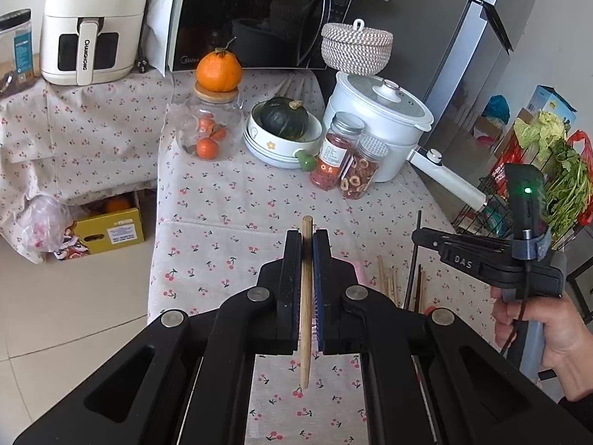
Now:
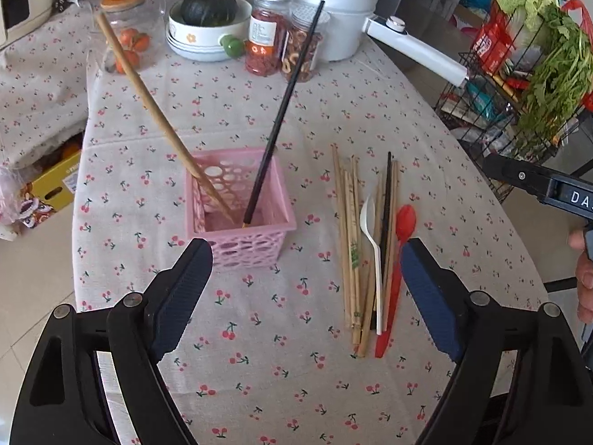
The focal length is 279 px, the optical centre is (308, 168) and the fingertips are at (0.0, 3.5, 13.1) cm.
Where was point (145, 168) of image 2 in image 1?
[230, 255]
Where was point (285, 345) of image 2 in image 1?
[340, 404]
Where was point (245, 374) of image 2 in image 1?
[309, 424]
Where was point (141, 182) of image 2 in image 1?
[226, 266]
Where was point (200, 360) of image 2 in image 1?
[273, 412]
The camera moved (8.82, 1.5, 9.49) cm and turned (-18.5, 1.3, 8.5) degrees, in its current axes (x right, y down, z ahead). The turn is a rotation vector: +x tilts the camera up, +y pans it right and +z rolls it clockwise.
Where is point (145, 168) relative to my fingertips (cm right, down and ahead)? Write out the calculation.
Same point in image 1: (230, 255)
Lens distortion: too large to triangulate
Depth by eye ≈ 29.5 cm
Right of the camera ≈ -19.7 cm
Down from the camera ≈ 0.1 cm
From the fingertips = (right, down, depth) - fingertips = (-19.7, 0.1, 29.5) - (0.0, 3.5, 13.1) = (-19.7, -3.4, 16.4) cm
Between the fingers? no
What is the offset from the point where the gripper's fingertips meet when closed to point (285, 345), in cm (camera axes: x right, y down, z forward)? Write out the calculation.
Same point in image 1: (340, 404)
Lens distortion: too large to triangulate
Depth by eye ≈ 22.2 cm
Right of the camera ≈ -2.1 cm
Down from the camera ≈ 16.7 cm
From the fingertips = (right, down, depth) - fingertips = (-2.1, 16.7, 22.2) - (0.0, 3.5, 13.1) = (-2.1, 13.2, 9.1) cm
Between the fingers? no
